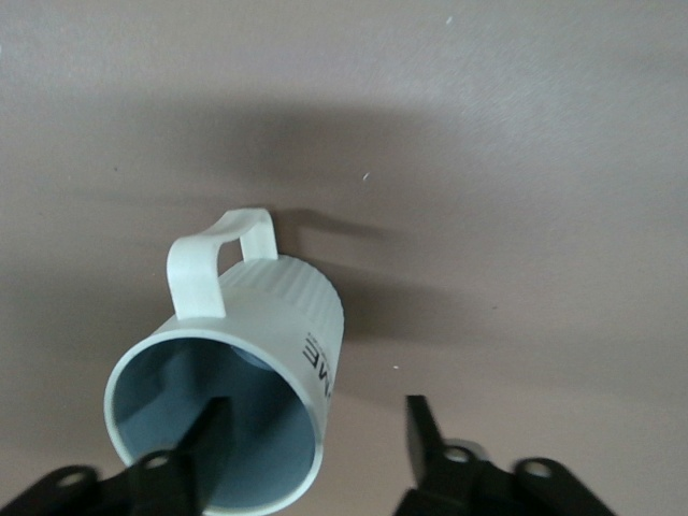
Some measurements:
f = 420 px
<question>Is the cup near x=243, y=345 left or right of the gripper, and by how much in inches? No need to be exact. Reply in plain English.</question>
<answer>Should be 1 inch to the left.</answer>
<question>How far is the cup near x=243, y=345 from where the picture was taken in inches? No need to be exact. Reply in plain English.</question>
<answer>5 inches from the camera.</answer>
